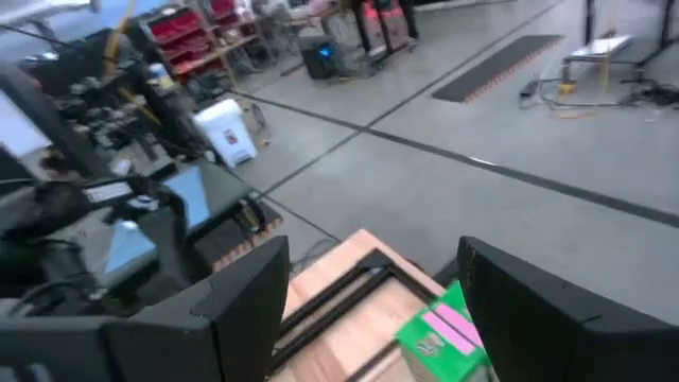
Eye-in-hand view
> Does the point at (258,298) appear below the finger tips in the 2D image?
Yes.
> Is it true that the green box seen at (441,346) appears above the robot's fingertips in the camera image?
No.
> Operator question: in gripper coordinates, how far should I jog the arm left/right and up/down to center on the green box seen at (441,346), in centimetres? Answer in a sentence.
To line the gripper up with the green box seen at (441,346) in its own frame, it should move 7.6 centimetres to the right and 17.5 centimetres down.
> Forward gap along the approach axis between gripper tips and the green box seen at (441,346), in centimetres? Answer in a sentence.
The approach depth from the fingertips to the green box seen at (441,346) is about 13.8 centimetres.
